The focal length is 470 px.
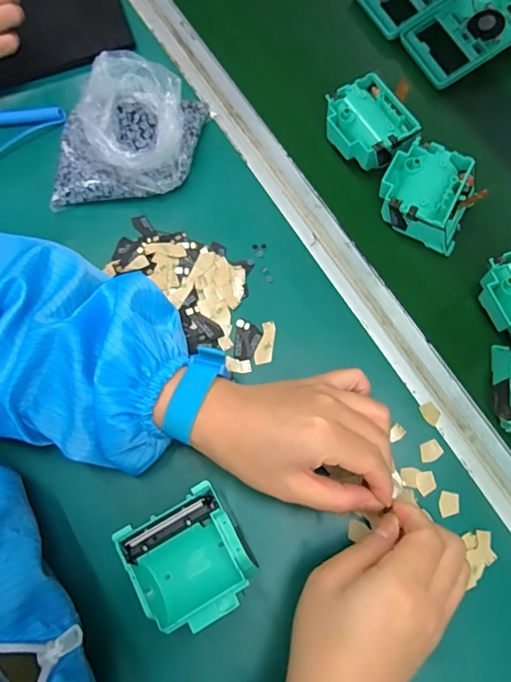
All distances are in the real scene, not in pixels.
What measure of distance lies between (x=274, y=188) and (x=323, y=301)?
12.0 centimetres

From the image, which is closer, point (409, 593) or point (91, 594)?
point (409, 593)

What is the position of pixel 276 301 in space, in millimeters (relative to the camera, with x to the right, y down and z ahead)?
(19, -34, 403)

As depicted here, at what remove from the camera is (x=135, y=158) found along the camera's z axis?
397mm

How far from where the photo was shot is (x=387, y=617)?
250 millimetres

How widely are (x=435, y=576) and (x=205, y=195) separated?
35.3 cm

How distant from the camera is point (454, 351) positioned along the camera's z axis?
0.402 metres

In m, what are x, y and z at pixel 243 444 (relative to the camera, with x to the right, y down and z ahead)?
(-0.007, 0.064, 0.297)

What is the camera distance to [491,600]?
33.2 cm

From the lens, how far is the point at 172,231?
42.8 centimetres

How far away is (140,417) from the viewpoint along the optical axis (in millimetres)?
316

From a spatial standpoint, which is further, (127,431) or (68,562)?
(68,562)

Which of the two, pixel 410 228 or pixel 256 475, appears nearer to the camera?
pixel 256 475

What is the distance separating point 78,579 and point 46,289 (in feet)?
0.717

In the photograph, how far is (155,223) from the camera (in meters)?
0.435

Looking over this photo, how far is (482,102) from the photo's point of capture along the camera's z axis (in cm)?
47.2

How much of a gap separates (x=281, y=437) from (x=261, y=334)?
12.6 centimetres

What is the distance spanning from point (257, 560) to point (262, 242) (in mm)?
256

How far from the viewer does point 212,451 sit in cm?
31.1

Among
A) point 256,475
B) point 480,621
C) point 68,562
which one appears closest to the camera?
point 256,475

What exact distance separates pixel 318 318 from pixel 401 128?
7.42 inches

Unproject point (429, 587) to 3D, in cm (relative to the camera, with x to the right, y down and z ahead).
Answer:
(9.7, 13.6, 26.0)

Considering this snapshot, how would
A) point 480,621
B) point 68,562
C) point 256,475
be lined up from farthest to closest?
point 68,562
point 480,621
point 256,475
